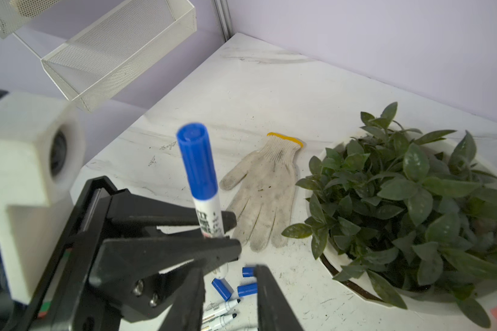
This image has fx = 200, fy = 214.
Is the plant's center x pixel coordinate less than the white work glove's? no
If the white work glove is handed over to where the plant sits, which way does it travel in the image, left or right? right
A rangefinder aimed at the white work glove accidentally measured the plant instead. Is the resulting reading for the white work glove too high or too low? too low
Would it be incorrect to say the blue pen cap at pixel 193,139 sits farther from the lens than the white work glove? yes
